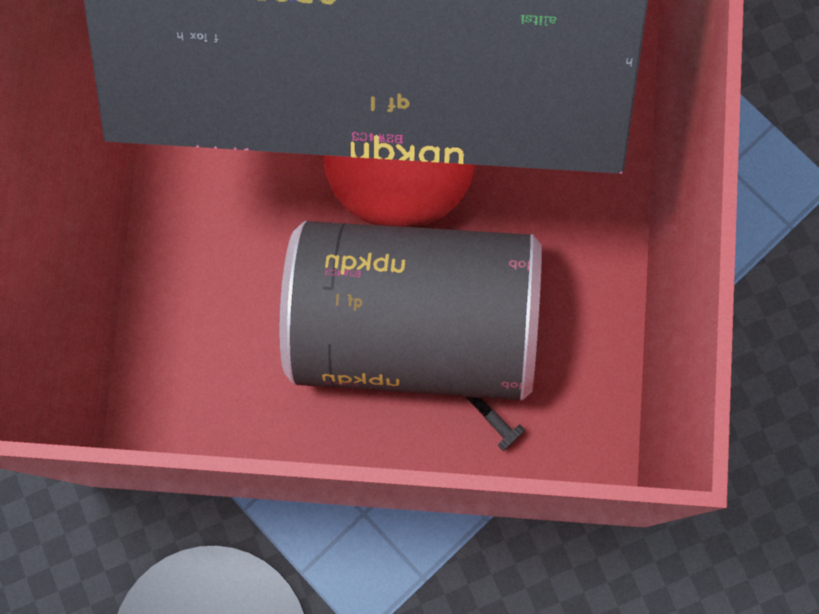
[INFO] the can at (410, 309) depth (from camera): 23 in
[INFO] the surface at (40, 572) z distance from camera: 26 in
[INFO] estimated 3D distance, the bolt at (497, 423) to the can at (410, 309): 3 in
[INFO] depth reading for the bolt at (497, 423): 25 in
